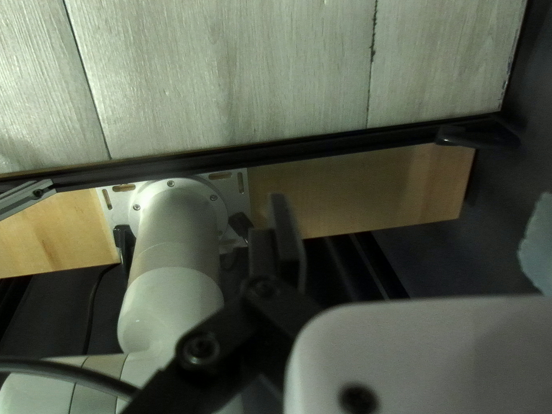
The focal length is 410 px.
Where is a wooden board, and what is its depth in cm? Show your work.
Pixel: (445, 39)
Opposite edges: (371, 63), (510, 63)
Apparent span = 510 - 371 = 139 px
Physical span: about 16.0 cm
Depth = focal length * physical span / apparent span = 410 * 16.0 / 139 = 47.2 cm
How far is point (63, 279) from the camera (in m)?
0.958
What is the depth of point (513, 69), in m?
0.464
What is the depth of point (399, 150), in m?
0.506
